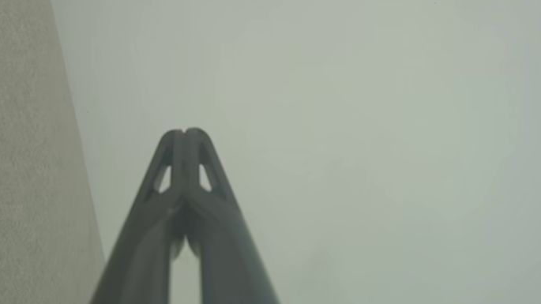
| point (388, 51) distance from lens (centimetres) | 63.6 |
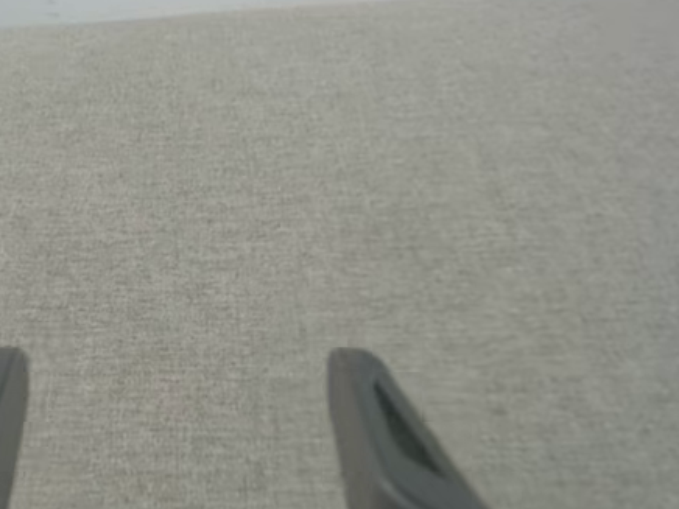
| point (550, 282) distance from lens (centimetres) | 22.9 |
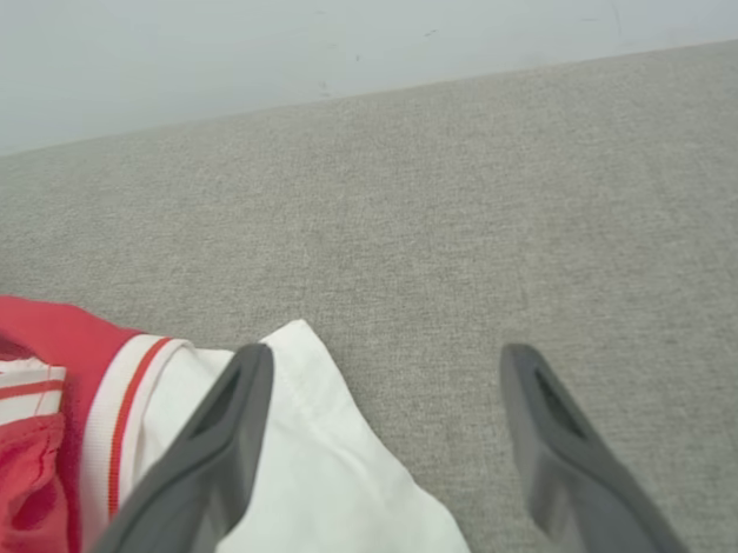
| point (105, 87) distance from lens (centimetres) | 57.5 |
